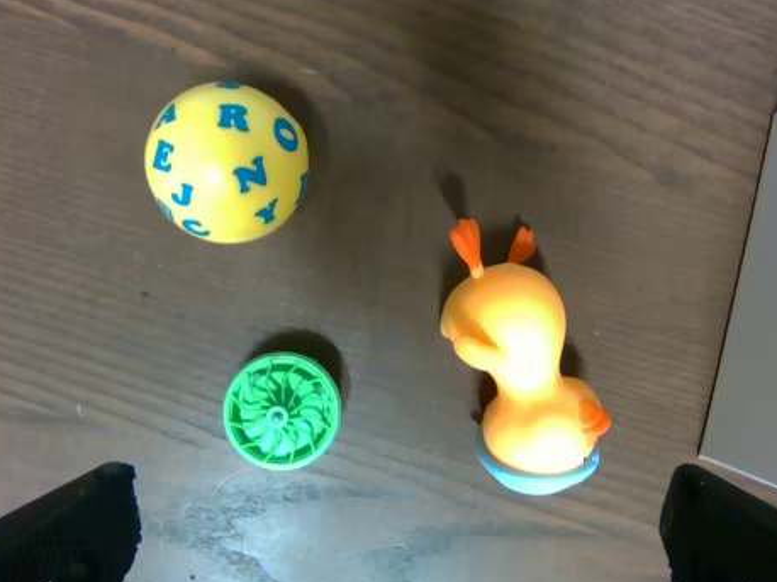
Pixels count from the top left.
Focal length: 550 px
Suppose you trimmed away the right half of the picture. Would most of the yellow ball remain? yes
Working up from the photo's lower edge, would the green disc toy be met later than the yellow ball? no
